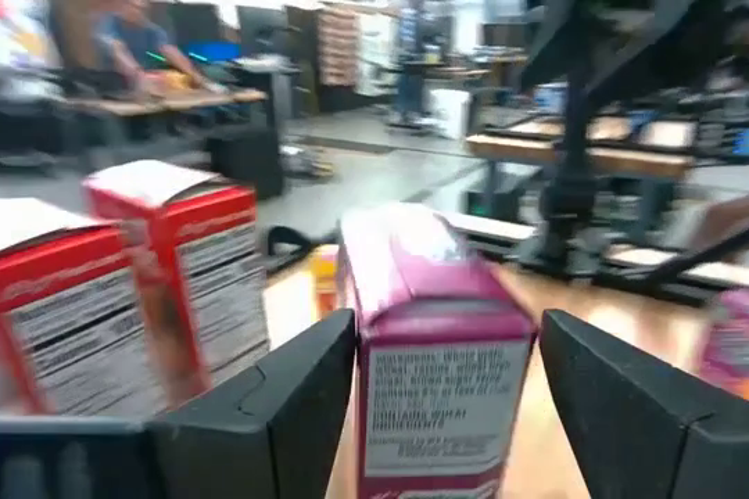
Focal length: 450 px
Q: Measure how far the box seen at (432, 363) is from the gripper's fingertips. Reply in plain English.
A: 0.017 m away.
